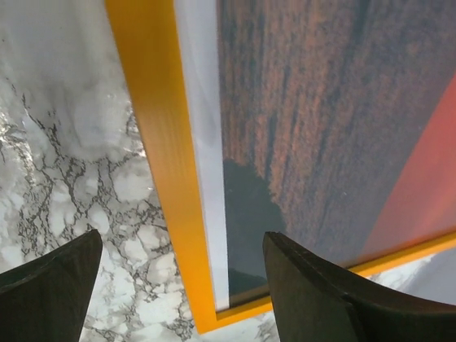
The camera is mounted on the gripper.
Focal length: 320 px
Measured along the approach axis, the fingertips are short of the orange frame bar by 36 millimetres.
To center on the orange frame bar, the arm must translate left.
